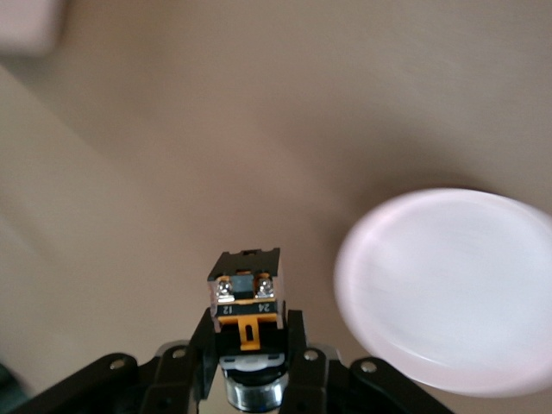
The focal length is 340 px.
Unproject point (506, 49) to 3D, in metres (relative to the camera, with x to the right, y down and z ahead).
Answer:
(0.163, -0.113, 0.236)

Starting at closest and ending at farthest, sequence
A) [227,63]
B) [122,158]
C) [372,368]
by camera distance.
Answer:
1. [372,368]
2. [227,63]
3. [122,158]

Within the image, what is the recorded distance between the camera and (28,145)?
47.0 cm

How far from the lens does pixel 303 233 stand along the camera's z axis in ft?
1.103

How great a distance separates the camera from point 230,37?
1.028 feet

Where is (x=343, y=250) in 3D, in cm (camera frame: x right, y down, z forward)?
(6.0, 3.9, 30.8)

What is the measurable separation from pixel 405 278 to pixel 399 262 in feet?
0.052

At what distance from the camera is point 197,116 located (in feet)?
1.147

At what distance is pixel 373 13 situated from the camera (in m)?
0.262

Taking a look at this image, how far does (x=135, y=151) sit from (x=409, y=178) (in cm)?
30.5

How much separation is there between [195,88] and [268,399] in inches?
11.80

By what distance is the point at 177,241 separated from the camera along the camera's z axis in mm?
405

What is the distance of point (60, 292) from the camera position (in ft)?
1.753

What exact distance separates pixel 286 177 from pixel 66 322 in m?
0.476

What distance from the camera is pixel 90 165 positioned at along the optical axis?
0.431m

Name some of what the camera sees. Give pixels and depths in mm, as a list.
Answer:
- pink plate [448,288]: 288 mm
- switch [245,297]: 132 mm

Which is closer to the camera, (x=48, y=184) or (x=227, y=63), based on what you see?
(x=227, y=63)

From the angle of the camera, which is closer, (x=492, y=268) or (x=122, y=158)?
(x=492, y=268)
